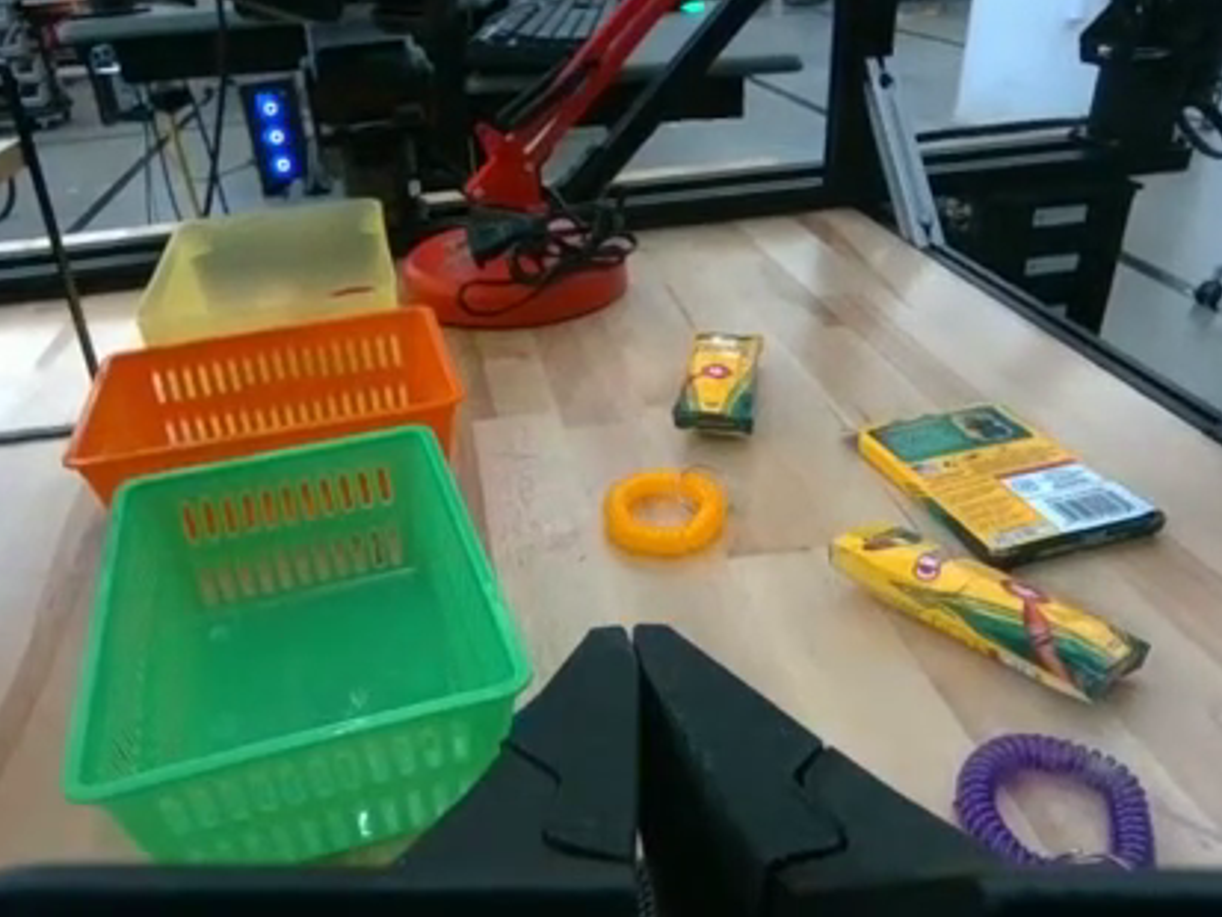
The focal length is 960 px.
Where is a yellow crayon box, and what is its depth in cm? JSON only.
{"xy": [989, 607], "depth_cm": 29.9}
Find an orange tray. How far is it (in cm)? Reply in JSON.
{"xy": [205, 400], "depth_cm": 45.2}
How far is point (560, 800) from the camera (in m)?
0.066
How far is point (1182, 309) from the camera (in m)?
2.584
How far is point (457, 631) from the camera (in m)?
0.321
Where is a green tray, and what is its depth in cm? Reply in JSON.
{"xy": [306, 678], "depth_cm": 32.7}
